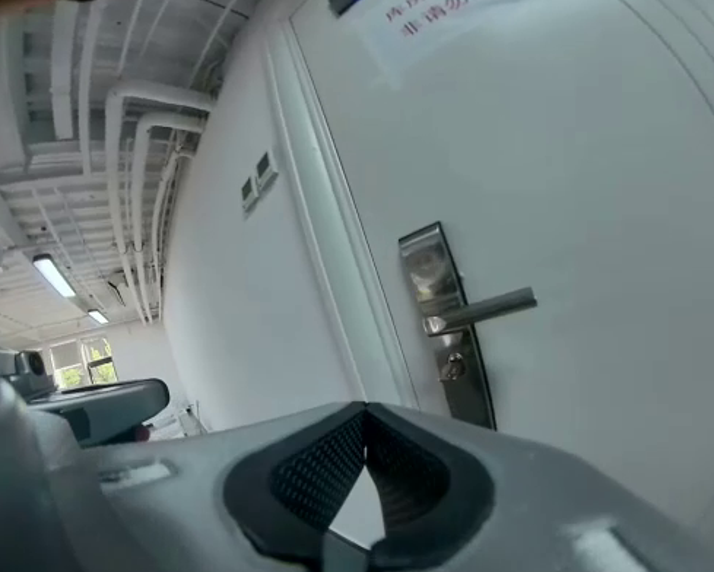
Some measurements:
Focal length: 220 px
[request] How far is the spot located at (454, 371) from the point at (484, 116)?
[reply] Roughly 14.2 inches
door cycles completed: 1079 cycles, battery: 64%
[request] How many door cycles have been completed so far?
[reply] 1079 cycles have been completed.
[request] How far back from the lens is the spot located at (454, 371)?
[reply] Roughly 11.7 inches
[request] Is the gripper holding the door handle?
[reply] No, the gripper isn't touching the handle.
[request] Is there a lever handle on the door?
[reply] Yes, there's a metal lever handle on the door.
[request] What's the distance to the point at (460, 409) from the camera position?
[reply] Roughly 11.7 inches
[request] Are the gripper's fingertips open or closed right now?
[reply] The gripper is closed, with its fingertips meeting at the front.
